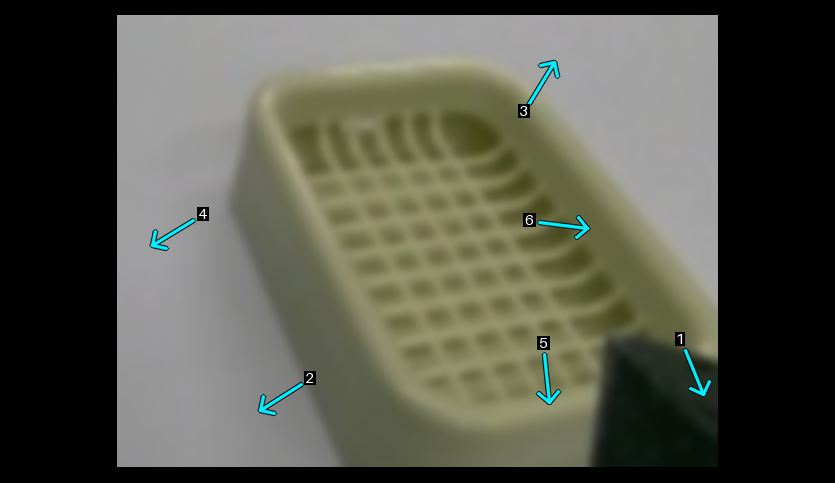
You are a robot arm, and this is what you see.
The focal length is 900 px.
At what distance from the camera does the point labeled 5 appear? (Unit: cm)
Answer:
18.9 centimetres.
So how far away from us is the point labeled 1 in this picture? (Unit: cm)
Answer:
9.4 centimetres.
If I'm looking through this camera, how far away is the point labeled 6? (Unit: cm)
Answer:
24.4 centimetres.
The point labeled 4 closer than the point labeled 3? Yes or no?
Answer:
Yes.
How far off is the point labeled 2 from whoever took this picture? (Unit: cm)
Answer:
20.4 centimetres.
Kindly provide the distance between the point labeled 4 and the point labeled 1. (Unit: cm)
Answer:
17.2 centimetres.
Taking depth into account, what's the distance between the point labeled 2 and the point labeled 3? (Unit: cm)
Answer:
19.7 centimetres.
